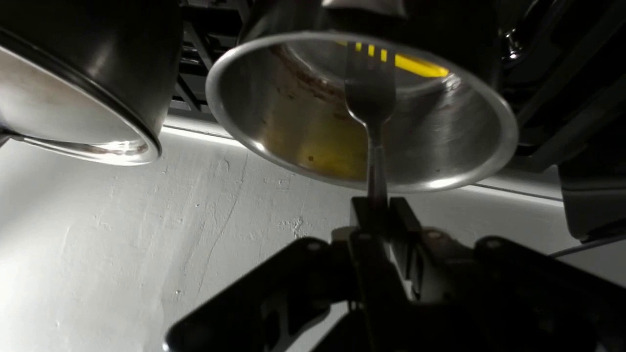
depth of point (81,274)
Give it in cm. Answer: 44.9 centimeters
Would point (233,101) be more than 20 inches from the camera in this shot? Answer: no
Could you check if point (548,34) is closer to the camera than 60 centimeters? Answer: yes
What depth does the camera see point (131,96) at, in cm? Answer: 17.8 centimeters
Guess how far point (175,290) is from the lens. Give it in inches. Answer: 17.1 inches
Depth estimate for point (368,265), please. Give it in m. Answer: 0.102 meters
